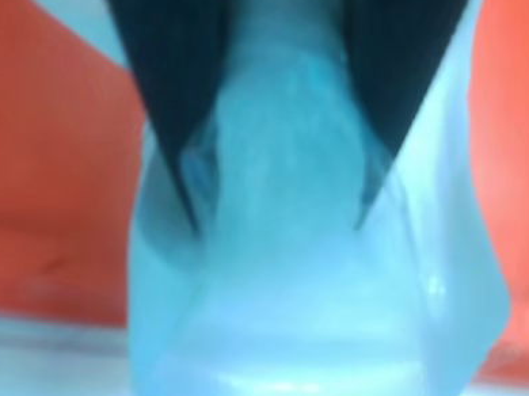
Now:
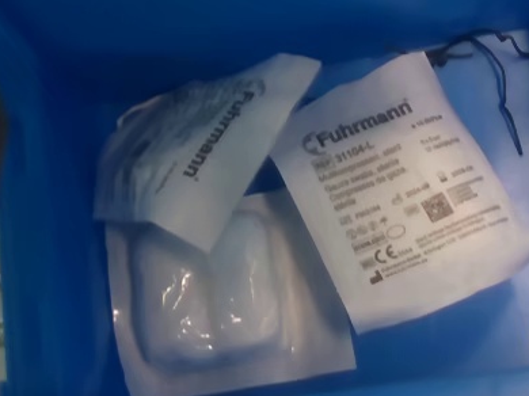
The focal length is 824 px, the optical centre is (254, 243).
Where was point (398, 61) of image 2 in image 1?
out of view
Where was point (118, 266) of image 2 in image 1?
out of view
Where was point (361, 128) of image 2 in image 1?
out of view
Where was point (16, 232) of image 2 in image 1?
out of view
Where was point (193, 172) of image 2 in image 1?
out of view
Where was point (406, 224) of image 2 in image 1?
out of view
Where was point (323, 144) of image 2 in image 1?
out of view
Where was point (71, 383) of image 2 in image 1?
out of view
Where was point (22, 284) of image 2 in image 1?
out of view
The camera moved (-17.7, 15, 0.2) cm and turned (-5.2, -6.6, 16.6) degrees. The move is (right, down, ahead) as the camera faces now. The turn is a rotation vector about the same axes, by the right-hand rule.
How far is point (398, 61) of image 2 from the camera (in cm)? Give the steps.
Match in image 1: out of view, so can't triangulate
Depth by eye ≈ 30.0 cm
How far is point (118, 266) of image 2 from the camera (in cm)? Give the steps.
Match in image 1: out of view, so can't triangulate
Depth by eye ≈ 30.6 cm
